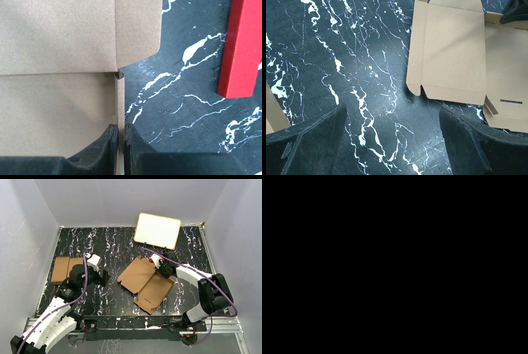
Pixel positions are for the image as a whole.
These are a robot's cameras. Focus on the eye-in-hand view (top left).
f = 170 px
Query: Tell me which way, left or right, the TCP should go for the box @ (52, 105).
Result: Left
